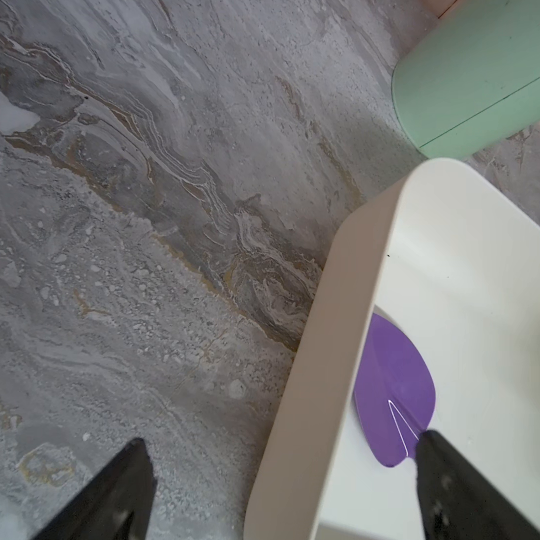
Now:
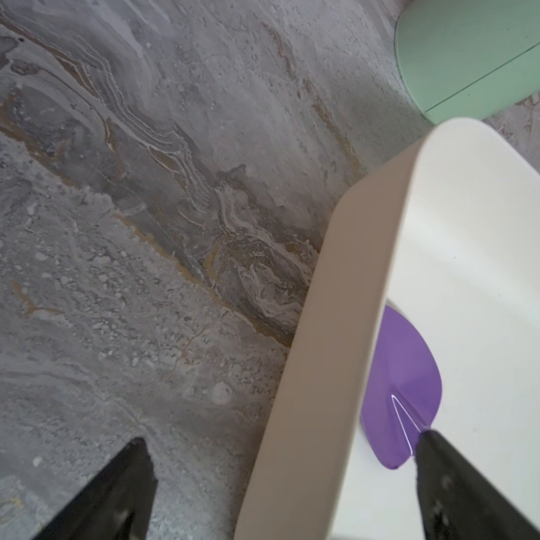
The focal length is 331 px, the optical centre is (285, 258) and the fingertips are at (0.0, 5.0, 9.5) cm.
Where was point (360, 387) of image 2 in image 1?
[347, 392]
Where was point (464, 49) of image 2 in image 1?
[450, 96]
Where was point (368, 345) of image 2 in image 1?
[355, 355]
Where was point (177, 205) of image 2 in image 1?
[203, 228]
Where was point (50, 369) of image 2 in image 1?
[98, 360]
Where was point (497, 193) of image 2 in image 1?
[480, 219]
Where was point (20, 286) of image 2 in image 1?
[78, 292]
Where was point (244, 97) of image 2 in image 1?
[260, 138]
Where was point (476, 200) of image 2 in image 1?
[462, 226]
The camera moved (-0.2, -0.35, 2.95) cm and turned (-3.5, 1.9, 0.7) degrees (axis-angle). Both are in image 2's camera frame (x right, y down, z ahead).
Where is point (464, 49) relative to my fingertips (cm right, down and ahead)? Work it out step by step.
In image 1: (450, 96)
Lens distortion: small
With the camera's turn undone = (450, 96) rotated by (3.5, -1.9, -0.7) degrees = (439, 71)
Disparity in x = 439 − 464 = -25 px
Pixels from centre = 439 − 285 = 154 px
Depth = (focal length × move right − pixels from centre × move ahead) / disparity = (331 × (-0.2) − 154 × 2.95) / (-25) = (-66.2 − 454.3) / (-25) = -520.5 / (-25) = 20.8 cm
Right of the camera ≈ 11.3 cm
Down from the camera ≈ -12.3 cm
From the fingertips = (right, down, depth) − fingertips = (11.3, -12.3, 20.8) − (0.0, 5.0, 9.5) = (11.3, -17.3, 11.3) cm
Between the fingers? no
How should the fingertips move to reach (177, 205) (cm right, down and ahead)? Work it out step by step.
In image 1: (203, 228)
Lens distortion: small
With the camera's turn undone = (203, 228) rotated by (3.5, -1.9, -0.7) degrees = (190, 208)
Disparity in x = 190 − 177 = 13 px
Pixels from centre = 190 − 285 = -95 px
Depth = (focal length × move right − pixels from centre × move ahead) / disparity = (331 × (-0.2) − (-95) × 2.95) / 13 = (-66.2 − (-280.25)) / 13 = 214.05 / 13 = 16.5 cm
Right of the camera = (x − centre x) × depth / focal length = (177 − 285) × 16.5 / 331 = -5.4 cm
Down from the camera = (y − centre y) × depth / focal length = (205 − 258) × 16.5 / 331 = -2.6 cm
From the fingertips = (right, down, depth) − fingertips = (-5.4, -2.6, 16.5) − (0.0, 5.0, 9.5) = (-5.4, -7.6, 7.0) cm
Between the fingers? no
